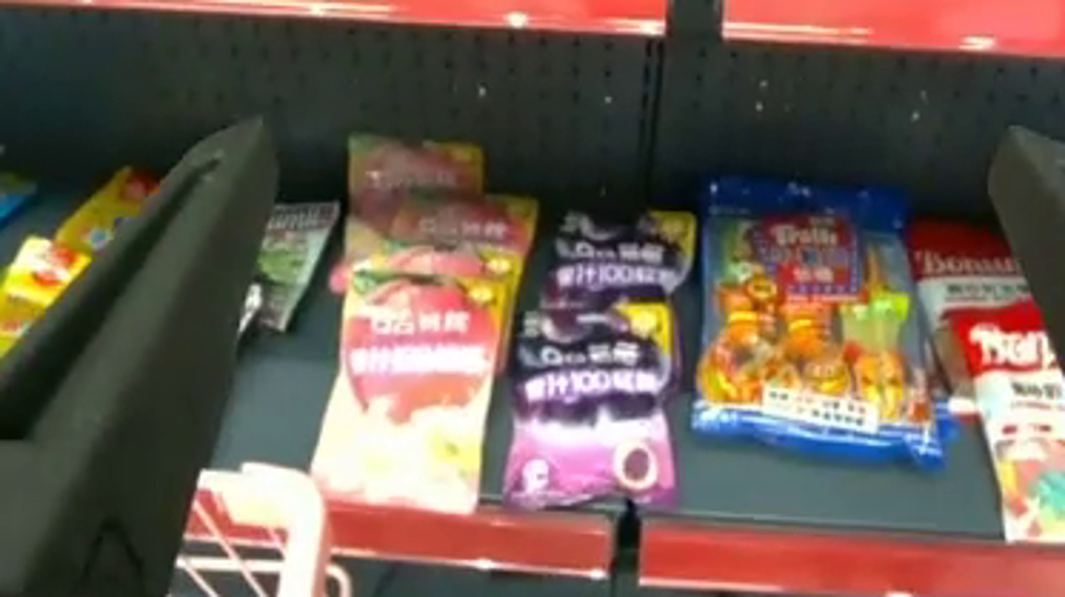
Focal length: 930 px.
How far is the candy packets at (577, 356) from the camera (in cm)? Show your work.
Actual size ~ 11.3 cm
Opposite edges: (516, 351), (675, 365)
Size in pixels = sqrt((675 - 516)**2 + (365 - 351)**2) = 160 px
Depth = focal length * actual size / size in pixels = 930 * 11.3 / 160 = 65.7 cm
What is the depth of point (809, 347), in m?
0.641
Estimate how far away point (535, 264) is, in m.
0.725
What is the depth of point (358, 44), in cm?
69.8
